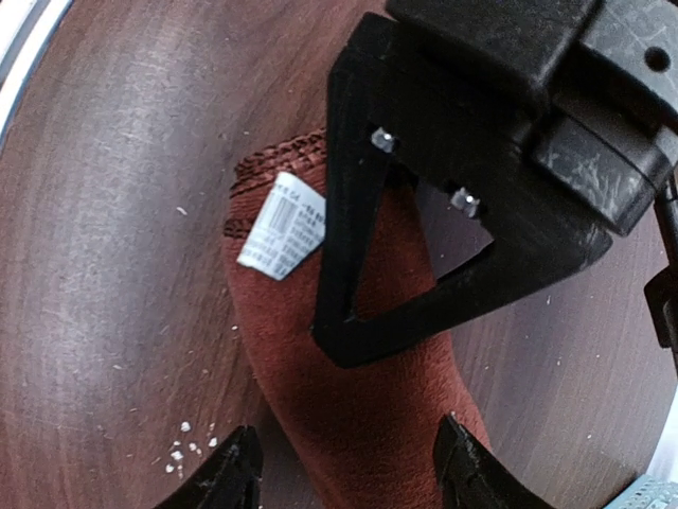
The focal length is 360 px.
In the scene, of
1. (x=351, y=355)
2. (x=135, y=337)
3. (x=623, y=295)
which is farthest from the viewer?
(x=623, y=295)

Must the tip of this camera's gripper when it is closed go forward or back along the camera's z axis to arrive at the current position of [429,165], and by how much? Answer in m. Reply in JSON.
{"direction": "back", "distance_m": 0.027}

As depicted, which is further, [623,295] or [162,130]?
[623,295]

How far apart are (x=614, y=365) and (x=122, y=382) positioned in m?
0.343

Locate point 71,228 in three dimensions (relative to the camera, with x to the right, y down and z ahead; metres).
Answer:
(-0.100, -0.009, 0.105)

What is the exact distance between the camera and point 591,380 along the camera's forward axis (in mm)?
221

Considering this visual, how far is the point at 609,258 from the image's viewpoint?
222 mm

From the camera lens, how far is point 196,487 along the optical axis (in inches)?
2.35

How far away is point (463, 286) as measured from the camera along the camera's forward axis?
6.8 cm

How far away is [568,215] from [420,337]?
4.4 cm

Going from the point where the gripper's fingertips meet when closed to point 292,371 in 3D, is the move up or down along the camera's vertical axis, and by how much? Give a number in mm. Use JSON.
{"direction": "up", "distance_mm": 19}

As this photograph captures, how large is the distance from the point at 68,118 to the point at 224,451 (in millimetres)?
128

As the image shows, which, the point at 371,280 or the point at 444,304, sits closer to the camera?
the point at 444,304

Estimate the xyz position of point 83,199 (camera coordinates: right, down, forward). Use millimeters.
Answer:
(-96, -19, 107)

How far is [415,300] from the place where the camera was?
7.9cm

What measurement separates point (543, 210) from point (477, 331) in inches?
5.20

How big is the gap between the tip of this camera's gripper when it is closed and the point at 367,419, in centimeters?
1.0

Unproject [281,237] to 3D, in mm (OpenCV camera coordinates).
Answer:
(-17, -4, 97)

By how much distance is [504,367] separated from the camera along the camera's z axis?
18.0 centimetres

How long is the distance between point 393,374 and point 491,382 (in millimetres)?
109

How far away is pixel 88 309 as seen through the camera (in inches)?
4.27

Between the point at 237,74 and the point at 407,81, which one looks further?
the point at 237,74

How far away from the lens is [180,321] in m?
0.122

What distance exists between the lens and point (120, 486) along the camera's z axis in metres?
0.110

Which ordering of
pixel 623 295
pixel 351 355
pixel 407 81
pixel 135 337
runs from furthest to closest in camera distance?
pixel 623 295
pixel 135 337
pixel 351 355
pixel 407 81

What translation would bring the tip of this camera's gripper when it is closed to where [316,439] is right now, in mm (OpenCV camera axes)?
(-11, 5, 12)
